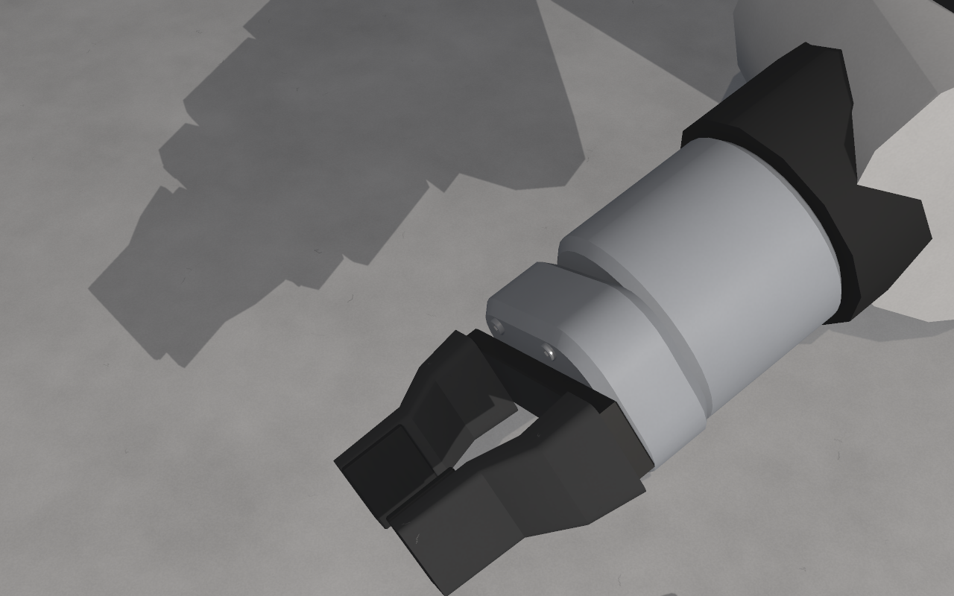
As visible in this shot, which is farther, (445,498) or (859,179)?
(859,179)

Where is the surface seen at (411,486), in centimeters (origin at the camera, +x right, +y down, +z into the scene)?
(-1.9, 5.4, 35.1)

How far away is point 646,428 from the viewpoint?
312mm

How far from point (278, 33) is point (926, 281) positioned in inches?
17.38

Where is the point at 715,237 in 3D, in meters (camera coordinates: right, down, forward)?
(0.062, -0.016, 0.322)

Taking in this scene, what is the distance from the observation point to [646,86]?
65.3cm

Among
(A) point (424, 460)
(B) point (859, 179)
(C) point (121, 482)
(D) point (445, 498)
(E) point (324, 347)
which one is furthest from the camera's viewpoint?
(E) point (324, 347)

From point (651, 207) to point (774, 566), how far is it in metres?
0.17

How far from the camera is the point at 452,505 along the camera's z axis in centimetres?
30.0

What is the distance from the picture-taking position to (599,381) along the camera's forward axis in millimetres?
307

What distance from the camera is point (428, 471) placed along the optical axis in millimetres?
352

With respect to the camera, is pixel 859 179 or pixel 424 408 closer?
pixel 859 179

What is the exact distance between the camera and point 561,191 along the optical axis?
1.940 ft

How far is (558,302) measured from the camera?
12.82 inches

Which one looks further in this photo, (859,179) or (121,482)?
(121,482)

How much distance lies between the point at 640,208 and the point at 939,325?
24.8 cm

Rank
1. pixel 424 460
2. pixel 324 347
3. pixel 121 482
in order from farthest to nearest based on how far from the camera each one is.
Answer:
1. pixel 324 347
2. pixel 121 482
3. pixel 424 460

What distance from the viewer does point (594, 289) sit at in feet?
1.05

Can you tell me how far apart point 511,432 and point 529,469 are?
0.19 m

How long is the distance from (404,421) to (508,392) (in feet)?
0.12

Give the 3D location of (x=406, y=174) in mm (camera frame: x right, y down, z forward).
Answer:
(-34, -60, 602)

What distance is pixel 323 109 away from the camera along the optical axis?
2.105ft

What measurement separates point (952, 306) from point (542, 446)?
0.15m
